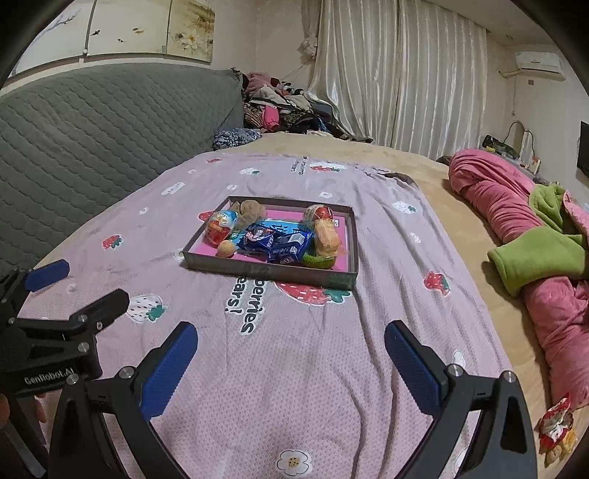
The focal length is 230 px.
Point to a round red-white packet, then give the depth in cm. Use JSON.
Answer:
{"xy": [319, 214], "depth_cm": 43.9}

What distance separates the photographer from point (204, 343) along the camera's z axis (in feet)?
0.85

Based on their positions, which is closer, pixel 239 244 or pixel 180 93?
pixel 239 244

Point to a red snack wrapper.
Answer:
(554,429)

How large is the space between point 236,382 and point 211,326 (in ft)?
0.30

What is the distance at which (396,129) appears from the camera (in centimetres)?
210.1

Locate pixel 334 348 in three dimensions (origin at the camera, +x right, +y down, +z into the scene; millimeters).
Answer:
(51, 111, 258)

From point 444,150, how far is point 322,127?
166.9 centimetres

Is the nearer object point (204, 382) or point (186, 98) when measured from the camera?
point (204, 382)

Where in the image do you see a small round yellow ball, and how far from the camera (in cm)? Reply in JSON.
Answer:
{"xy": [225, 249], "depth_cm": 38.7}

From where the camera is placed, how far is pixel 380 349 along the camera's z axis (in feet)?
0.83

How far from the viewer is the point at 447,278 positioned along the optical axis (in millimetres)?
359

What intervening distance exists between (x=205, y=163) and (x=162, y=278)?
2.147ft

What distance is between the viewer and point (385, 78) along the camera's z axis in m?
1.77

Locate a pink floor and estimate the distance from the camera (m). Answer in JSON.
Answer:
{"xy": [342, 259], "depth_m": 0.400}

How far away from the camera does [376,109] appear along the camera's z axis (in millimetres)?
2041

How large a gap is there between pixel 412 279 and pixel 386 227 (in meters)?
0.17

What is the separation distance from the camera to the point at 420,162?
1.16m

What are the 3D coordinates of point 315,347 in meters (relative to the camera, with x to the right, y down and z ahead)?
(0.028, 0.109, 0.258)

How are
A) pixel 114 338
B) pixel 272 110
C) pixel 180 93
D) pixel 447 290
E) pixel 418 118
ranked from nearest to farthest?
1. pixel 114 338
2. pixel 447 290
3. pixel 180 93
4. pixel 272 110
5. pixel 418 118

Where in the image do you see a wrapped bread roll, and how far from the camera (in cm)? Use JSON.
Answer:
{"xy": [326, 236], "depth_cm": 38.0}

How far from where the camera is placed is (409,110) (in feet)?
6.39

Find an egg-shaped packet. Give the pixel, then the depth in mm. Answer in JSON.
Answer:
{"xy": [219, 225], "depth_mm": 412}
